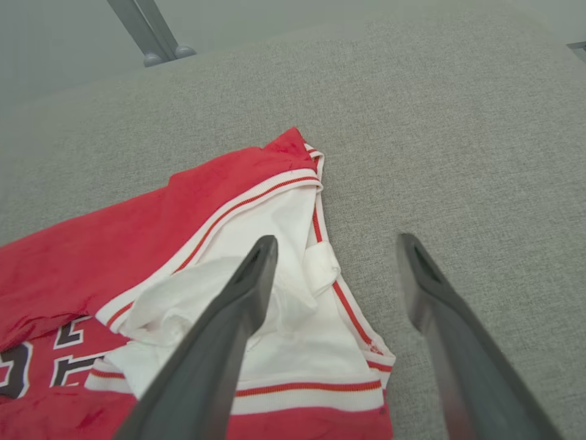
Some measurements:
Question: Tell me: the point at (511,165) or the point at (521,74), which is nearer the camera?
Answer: The point at (511,165)

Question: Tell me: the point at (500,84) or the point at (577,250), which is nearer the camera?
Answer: The point at (577,250)

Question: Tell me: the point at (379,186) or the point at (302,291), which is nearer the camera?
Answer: The point at (302,291)

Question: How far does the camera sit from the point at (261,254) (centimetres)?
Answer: Around 10 cm

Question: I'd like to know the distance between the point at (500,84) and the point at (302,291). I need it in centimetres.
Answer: Around 25 cm

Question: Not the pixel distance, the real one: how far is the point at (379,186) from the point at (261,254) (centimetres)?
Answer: Around 14 cm

